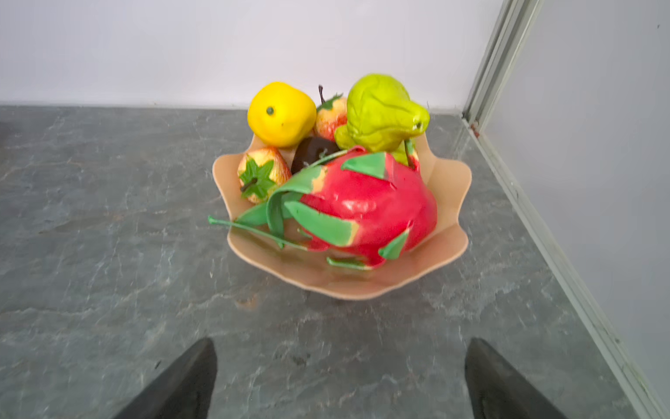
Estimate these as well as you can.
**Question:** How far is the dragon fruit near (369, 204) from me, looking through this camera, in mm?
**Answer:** Looks like 229 millimeters.

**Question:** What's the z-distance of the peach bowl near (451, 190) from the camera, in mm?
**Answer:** That's 296 millimeters.

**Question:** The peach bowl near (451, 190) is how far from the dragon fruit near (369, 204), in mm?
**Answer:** 115 millimeters

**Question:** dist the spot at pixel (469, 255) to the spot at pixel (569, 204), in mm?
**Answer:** I'd say 152 millimeters.

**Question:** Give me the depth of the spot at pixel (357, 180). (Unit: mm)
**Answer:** Estimated at 233 millimeters.

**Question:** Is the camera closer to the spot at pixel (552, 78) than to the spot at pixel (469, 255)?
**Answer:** nope

